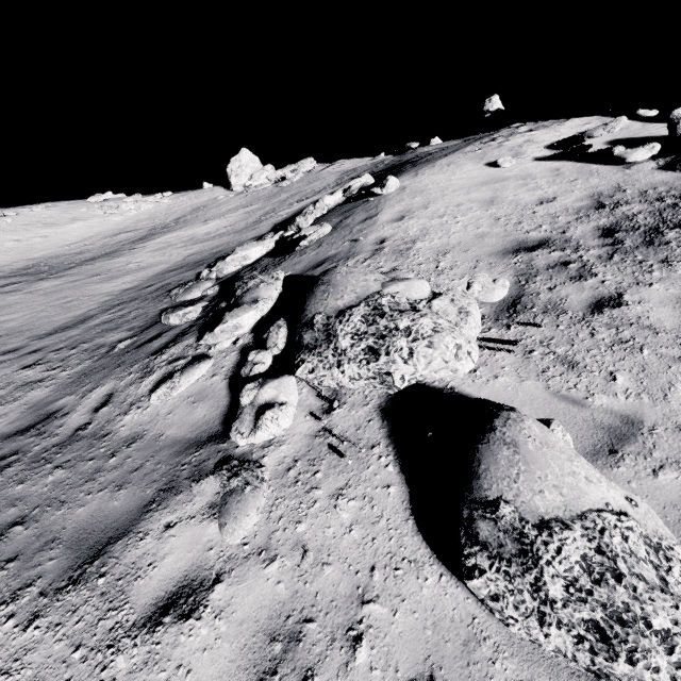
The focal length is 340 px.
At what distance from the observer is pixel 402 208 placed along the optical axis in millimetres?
8938

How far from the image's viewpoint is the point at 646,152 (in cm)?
821

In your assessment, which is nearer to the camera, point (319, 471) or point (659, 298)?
point (319, 471)

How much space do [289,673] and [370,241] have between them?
6886 mm

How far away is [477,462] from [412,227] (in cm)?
601

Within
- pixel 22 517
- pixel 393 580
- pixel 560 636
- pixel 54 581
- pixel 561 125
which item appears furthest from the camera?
pixel 561 125

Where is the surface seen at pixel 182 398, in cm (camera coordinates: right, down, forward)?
(-243, 89, 524)

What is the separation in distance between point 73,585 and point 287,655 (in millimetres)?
2150

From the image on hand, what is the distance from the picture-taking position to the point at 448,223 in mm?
7535

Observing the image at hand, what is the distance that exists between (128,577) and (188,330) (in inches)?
187

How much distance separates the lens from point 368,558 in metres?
2.80

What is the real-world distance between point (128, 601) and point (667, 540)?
415cm

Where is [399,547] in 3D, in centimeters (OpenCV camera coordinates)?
(49, 171, 282)

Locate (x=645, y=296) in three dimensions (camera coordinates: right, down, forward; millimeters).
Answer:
(4134, -599, 4617)

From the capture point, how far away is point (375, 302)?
436 cm

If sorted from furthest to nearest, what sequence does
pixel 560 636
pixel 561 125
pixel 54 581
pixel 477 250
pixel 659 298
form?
pixel 561 125 > pixel 477 250 > pixel 659 298 > pixel 54 581 > pixel 560 636

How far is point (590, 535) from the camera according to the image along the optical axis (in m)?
2.31

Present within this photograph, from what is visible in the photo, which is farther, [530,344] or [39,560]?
[530,344]

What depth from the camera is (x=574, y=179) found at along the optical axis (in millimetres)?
8453

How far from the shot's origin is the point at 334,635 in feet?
7.98

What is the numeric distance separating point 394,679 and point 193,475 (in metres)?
2.78

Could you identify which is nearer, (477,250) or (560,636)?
(560,636)

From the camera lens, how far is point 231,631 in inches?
102
